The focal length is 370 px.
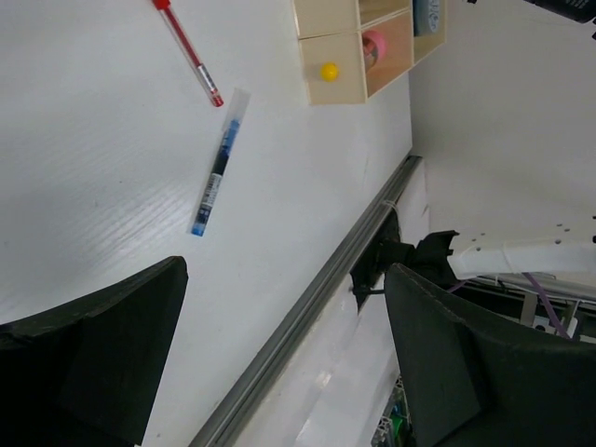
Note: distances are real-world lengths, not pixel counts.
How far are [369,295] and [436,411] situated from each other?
613mm

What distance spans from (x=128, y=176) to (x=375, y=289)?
53.1cm

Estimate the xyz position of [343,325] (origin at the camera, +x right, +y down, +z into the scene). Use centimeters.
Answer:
(7.5, 16.5, 61.1)

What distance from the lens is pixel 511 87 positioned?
0.670 meters

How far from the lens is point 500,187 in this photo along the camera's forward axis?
0.790 m

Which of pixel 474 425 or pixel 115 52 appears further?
pixel 115 52

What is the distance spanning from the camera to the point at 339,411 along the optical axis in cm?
66.8

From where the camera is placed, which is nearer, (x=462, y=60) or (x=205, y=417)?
(x=205, y=417)

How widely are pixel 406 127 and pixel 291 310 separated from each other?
0.466 meters

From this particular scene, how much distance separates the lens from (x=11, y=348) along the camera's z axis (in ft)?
0.199

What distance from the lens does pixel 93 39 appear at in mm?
231

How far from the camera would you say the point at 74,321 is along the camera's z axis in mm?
81

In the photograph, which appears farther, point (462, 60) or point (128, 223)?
point (462, 60)

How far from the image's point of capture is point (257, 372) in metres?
0.438

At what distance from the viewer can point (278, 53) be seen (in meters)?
0.382

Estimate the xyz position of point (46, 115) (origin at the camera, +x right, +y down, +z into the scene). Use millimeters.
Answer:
(-151, -66, 216)

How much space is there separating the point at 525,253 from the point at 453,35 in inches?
16.86

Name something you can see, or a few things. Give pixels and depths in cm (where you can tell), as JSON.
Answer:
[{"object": "clear-capped blue pen", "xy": [217, 178]}, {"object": "pink cylinder", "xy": [374, 47], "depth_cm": 46.6}, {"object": "desk", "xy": [92, 168], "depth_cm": 24.3}, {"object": "red pen", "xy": [186, 50], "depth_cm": 28.8}]
